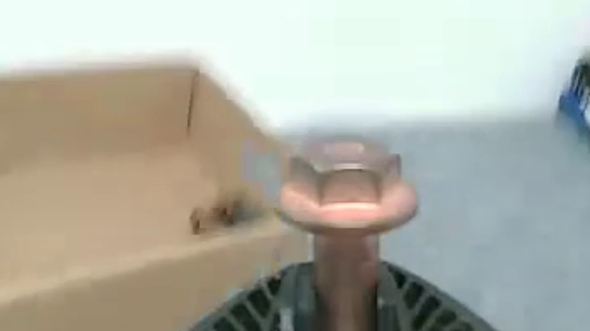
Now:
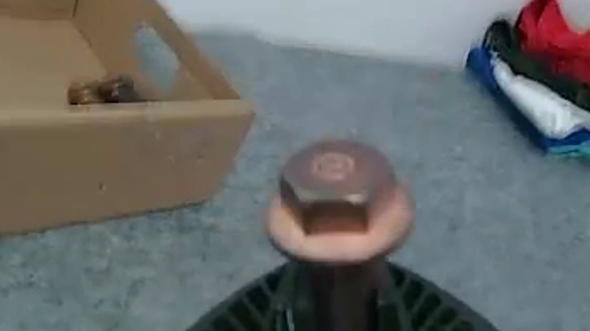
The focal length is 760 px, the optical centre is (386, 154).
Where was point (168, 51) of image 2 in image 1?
[266, 166]
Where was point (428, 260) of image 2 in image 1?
[535, 324]
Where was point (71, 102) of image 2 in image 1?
[193, 230]
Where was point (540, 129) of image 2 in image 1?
out of view
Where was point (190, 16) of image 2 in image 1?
[286, 118]
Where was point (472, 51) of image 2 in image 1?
[561, 98]
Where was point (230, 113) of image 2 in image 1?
hidden
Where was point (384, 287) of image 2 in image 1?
on the gripper
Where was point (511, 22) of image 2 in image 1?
out of view
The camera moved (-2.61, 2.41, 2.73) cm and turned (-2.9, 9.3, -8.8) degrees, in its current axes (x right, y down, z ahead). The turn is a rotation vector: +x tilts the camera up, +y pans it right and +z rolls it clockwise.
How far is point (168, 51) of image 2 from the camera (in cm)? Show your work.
Match in image 1: (266, 166)
Lens distortion: small
Corrected for the turn = (266, 166) rotated by (2.9, -9.3, 8.8) degrees = (138, 98)
Shift in y = 98 − 51 = 47 px
Pixels from centre = 98 − 154 = -56 px
Depth = (focal length × move down − pixels from centre × move ahead) ÷ shift = (760 × 2.41 − (-56) × 2.73) ÷ 47 = (1831.6 − (-152.88)) ÷ 47 = 1984.48 ÷ 47 = 42.2 cm
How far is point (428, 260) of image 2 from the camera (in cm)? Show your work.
Match in image 1: (535, 324)
Lens distortion: small
Corrected for the turn = (535, 324) rotated by (2.9, -9.3, 8.8) degrees = (385, 293)
Shift in x = 385 − 428 = -43 px
Pixels from centre = 385 − 386 = -1 px
Depth = (focal length × move right − pixels from centre × move ahead) ÷ shift = (760 × (-2.61) − (-1) × 2.73) ÷ (-43) = (-1983.6 − (-2.73)) ÷ (-43) = -1980.87 ÷ (-43) = 46.1 cm
